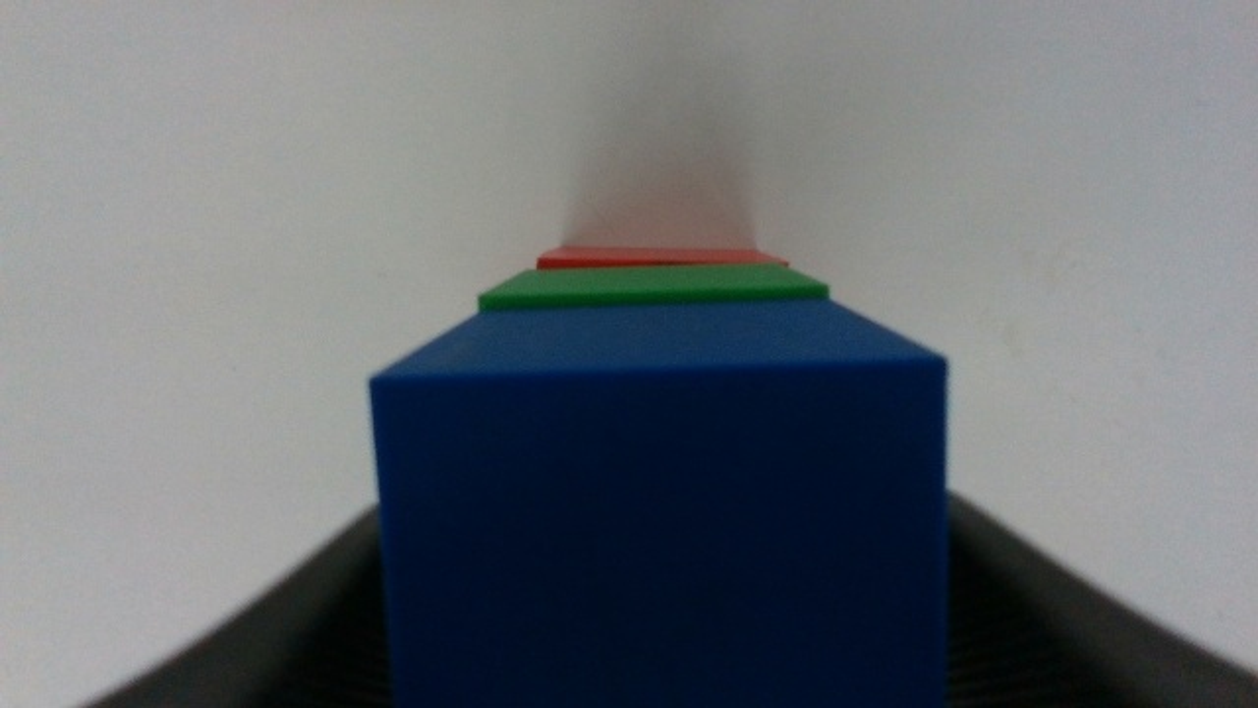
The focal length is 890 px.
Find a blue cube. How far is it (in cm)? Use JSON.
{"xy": [659, 531], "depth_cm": 8.8}
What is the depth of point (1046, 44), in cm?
21.0
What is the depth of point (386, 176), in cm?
20.7
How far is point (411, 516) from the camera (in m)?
0.087
